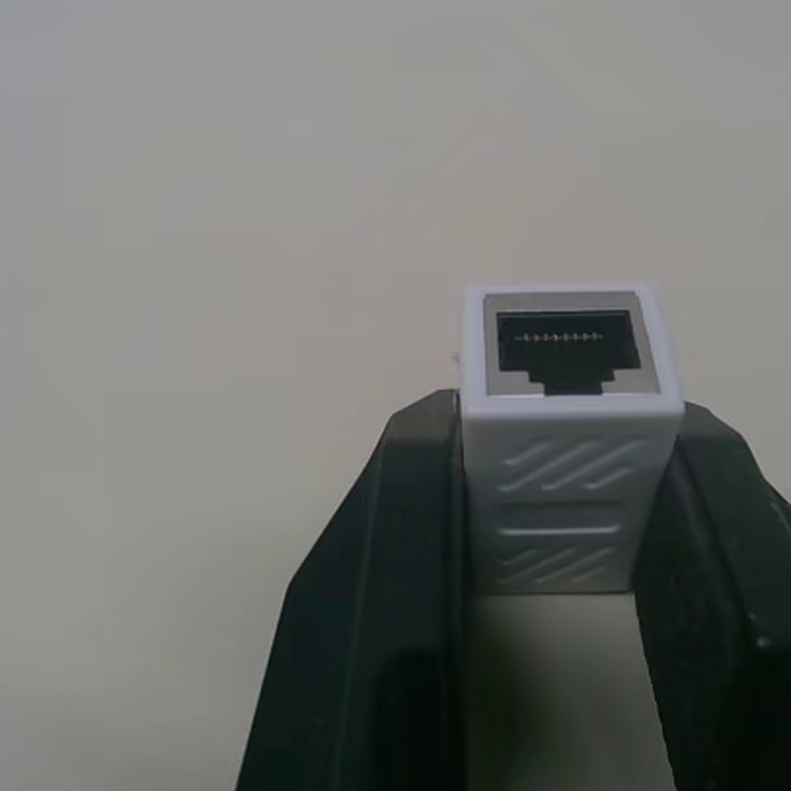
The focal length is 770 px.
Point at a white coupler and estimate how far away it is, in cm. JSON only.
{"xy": [562, 439], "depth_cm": 7.3}
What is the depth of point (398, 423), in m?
0.079
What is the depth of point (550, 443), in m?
0.073
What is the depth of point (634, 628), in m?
0.089
